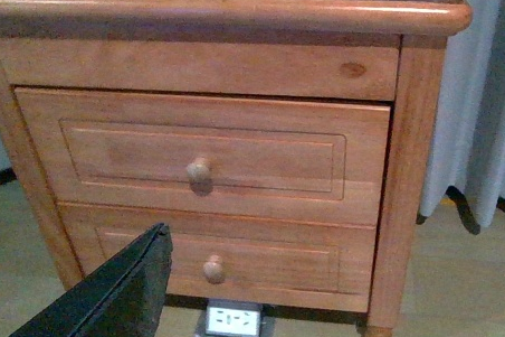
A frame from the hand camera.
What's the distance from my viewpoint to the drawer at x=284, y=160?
approx. 44.8 centimeters
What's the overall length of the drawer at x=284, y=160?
approx. 36.8 centimeters
